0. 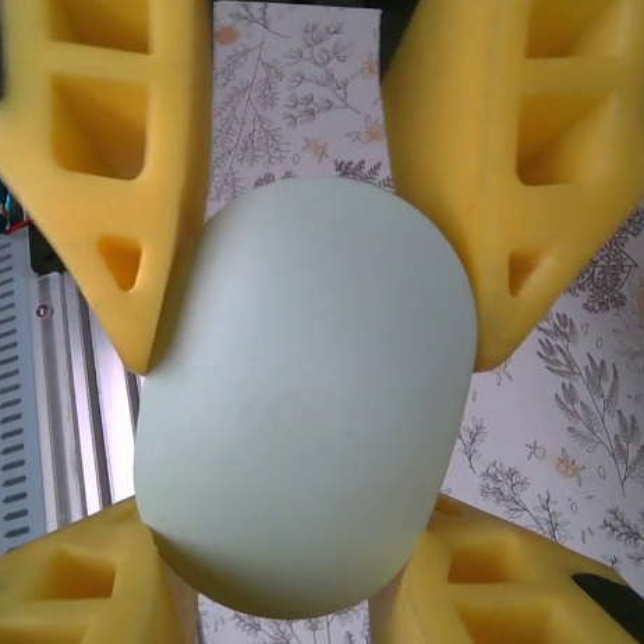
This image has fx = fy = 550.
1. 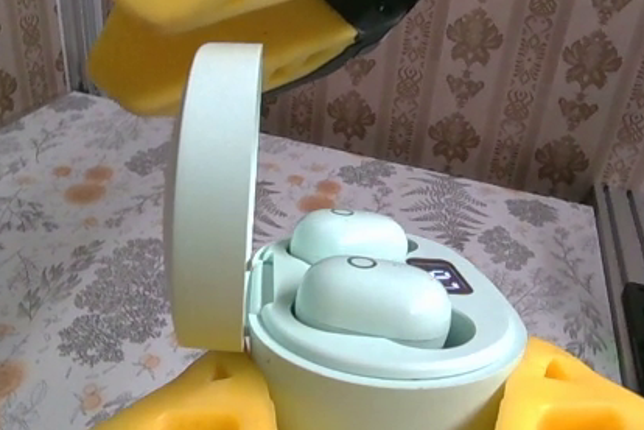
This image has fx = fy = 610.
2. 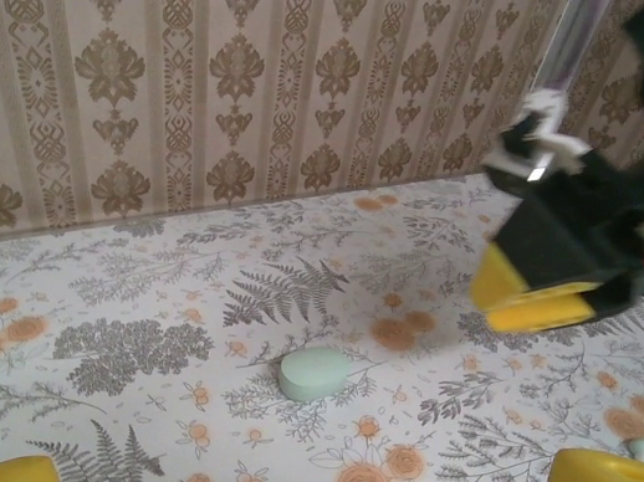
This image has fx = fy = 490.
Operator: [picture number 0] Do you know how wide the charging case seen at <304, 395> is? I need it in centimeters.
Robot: Around 4 cm across.
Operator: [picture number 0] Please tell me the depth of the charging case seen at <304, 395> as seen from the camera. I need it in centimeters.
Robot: Estimated at 7 cm.
